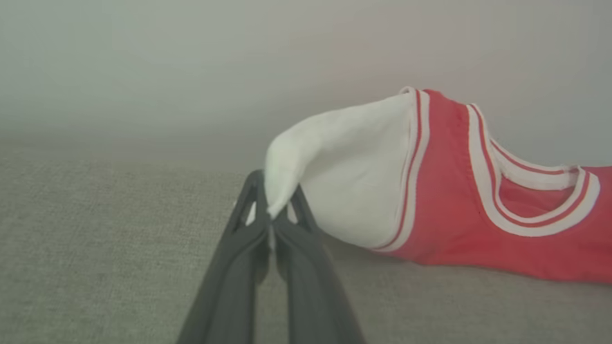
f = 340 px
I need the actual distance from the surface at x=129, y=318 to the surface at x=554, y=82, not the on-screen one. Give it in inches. roughly 17.5 inches
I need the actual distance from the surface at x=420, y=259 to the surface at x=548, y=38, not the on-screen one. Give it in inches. roughly 10.7 inches
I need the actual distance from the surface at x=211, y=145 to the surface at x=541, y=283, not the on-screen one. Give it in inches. roughly 13.4 inches
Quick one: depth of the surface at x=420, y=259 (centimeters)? roughly 23.4 centimeters
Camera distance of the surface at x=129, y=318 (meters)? roughly 0.164 meters
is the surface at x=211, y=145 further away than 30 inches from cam no
